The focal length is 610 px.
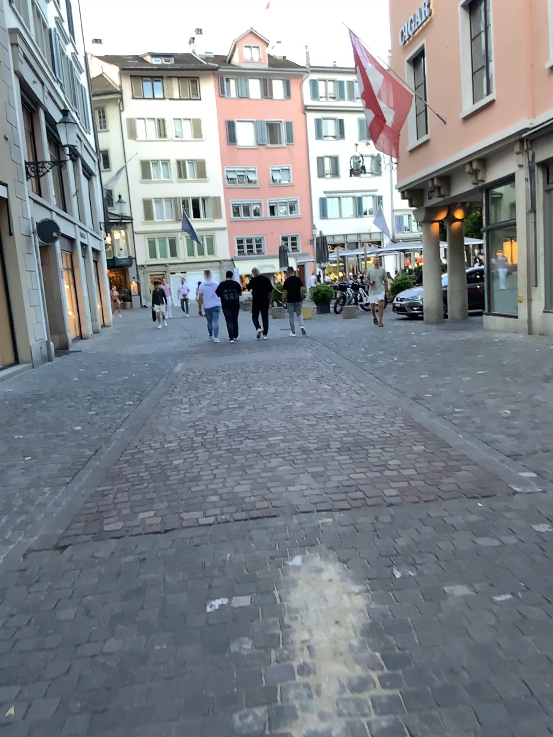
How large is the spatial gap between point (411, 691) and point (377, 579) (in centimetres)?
71

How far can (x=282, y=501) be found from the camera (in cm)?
357

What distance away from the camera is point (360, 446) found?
4.60m

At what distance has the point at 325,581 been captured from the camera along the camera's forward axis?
254 centimetres

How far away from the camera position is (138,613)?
2453 millimetres

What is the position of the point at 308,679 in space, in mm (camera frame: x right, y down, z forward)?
(103, 998, 1920)

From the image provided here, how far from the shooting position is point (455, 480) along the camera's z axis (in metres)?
3.67

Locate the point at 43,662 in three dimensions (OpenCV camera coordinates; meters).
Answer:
(-0.83, 1.08, 2.19)

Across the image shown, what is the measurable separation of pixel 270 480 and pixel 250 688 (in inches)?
81.5

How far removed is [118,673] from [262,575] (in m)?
0.76

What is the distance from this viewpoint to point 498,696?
1.78 m

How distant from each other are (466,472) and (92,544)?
2.25 metres

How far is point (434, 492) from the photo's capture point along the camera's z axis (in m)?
3.51

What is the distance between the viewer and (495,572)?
98.4 inches

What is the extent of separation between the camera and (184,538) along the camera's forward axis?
10.3 feet

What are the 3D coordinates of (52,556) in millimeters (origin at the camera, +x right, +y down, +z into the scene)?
(-1142, 999, 3139)
